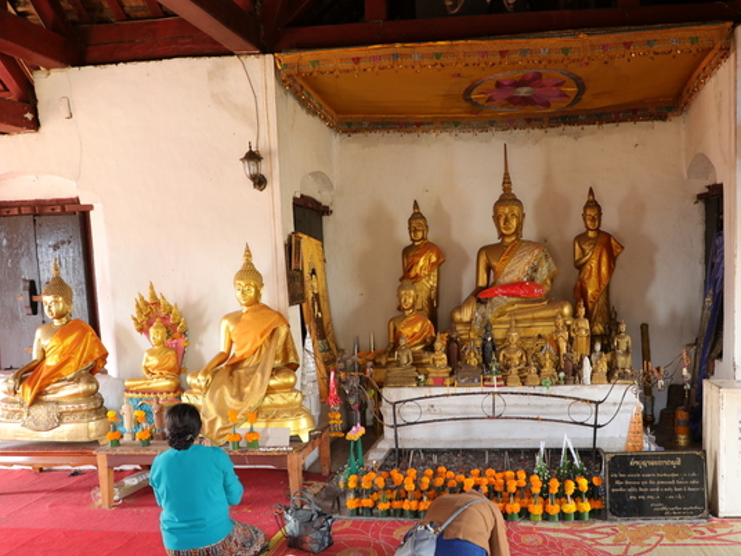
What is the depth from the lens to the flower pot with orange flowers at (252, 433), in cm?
482.8
